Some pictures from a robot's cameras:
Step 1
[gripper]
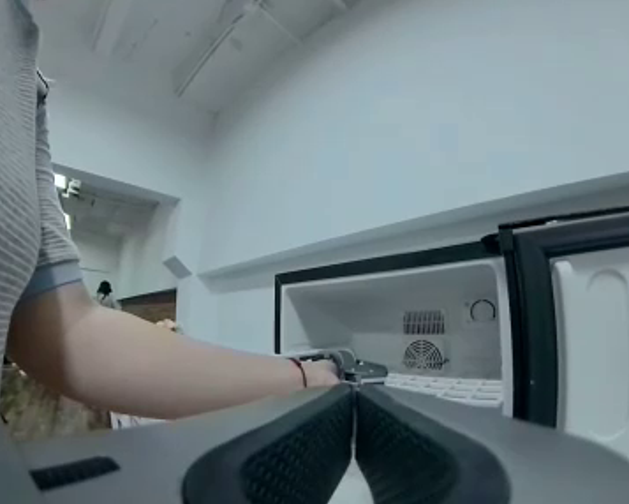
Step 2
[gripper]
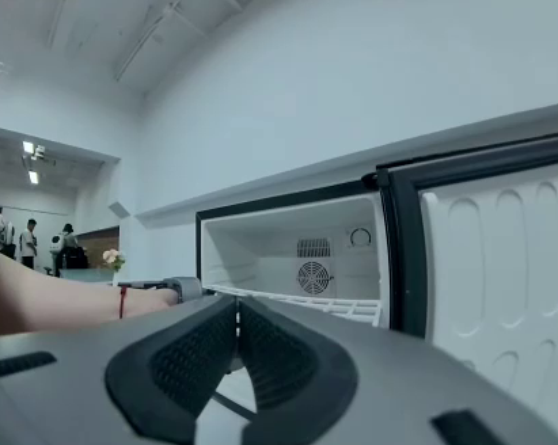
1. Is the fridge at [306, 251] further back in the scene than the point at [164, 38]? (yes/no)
No.
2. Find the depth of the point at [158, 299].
Approximately 0.19 metres.
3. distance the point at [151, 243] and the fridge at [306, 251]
Approximately 1.89 metres.
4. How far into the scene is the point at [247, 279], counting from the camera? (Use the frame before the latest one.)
Approximately 1.86 metres.
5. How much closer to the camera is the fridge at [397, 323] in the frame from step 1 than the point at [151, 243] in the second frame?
1.31 metres.
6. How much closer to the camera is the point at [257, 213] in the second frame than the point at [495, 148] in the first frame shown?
0.37 metres.
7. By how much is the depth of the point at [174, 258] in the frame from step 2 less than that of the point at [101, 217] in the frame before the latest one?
3.04 metres.
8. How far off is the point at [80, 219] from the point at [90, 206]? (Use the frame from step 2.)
Approximately 0.99 metres.
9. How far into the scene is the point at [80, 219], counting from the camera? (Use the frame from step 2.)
Approximately 3.53 metres.
